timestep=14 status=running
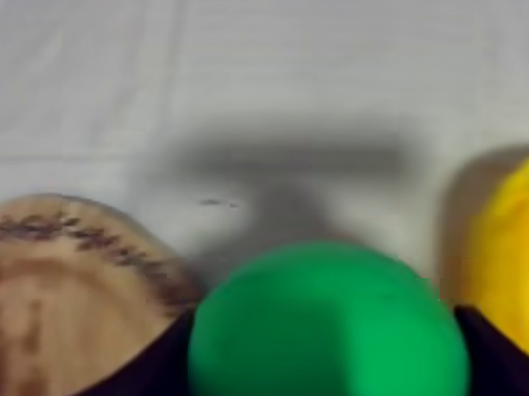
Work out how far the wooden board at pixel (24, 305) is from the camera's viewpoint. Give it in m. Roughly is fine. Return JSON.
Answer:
{"result_m": 0.35}
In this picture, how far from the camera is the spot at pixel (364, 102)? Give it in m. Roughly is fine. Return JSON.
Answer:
{"result_m": 0.35}
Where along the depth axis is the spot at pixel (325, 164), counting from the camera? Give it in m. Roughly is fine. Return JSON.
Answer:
{"result_m": 0.35}
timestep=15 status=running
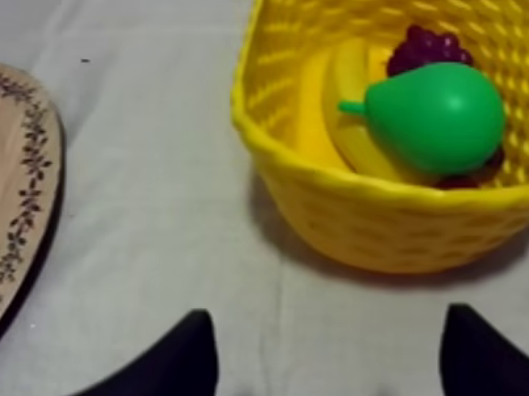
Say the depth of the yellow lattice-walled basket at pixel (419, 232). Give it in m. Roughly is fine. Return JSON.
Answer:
{"result_m": 0.22}
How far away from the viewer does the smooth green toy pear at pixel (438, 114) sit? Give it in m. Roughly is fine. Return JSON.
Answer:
{"result_m": 0.26}
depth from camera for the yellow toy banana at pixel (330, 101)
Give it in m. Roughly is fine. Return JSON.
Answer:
{"result_m": 0.33}
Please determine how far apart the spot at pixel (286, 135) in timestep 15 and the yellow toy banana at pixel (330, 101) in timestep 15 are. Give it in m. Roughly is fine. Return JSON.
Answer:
{"result_m": 0.04}
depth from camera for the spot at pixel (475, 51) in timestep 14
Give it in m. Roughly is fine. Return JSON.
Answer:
{"result_m": 0.35}
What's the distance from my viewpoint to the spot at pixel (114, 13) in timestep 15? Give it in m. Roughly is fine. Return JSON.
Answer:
{"result_m": 0.43}
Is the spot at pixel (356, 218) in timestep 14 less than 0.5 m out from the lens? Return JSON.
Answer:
{"result": true}
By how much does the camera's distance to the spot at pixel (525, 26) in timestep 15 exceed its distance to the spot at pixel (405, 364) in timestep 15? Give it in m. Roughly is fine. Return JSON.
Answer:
{"result_m": 0.04}
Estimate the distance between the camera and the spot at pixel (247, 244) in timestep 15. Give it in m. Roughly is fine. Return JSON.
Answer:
{"result_m": 0.30}
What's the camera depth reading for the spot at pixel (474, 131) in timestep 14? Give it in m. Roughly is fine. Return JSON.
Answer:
{"result_m": 0.34}
